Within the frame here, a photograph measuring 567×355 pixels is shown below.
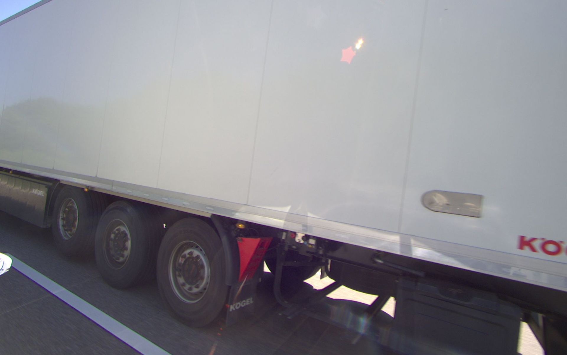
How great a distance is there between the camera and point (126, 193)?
335 cm

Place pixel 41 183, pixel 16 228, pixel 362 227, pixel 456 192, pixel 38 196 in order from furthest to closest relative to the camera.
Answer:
1. pixel 16 228
2. pixel 41 183
3. pixel 38 196
4. pixel 362 227
5. pixel 456 192

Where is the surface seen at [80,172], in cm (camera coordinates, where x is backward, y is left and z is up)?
(-382, 268, 16)

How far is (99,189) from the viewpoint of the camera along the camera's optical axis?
366cm

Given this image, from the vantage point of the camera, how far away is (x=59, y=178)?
4252mm

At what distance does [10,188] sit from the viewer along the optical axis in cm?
523

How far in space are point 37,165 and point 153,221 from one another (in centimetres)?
276

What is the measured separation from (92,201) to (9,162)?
2616 millimetres

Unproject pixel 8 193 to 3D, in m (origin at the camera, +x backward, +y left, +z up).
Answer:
(-5.48, 5.21, -0.13)

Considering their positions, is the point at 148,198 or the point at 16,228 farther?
the point at 16,228

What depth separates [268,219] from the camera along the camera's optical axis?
2.38 metres

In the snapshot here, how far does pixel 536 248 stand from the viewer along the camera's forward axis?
151cm

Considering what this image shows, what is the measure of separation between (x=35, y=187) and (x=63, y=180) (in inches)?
41.0

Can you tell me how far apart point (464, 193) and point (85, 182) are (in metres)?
4.25

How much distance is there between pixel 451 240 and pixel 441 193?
0.27 metres

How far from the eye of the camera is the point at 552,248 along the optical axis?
151cm

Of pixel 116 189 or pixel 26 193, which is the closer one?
pixel 116 189

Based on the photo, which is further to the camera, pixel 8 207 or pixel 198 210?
pixel 8 207

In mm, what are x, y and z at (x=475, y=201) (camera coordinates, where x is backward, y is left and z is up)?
(-1680, -1097, -91)

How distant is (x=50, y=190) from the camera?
4.44 metres

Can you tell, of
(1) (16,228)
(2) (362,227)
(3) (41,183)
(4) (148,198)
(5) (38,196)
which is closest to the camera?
(2) (362,227)

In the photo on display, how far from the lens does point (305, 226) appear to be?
2.10 m

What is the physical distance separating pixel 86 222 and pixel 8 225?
363cm
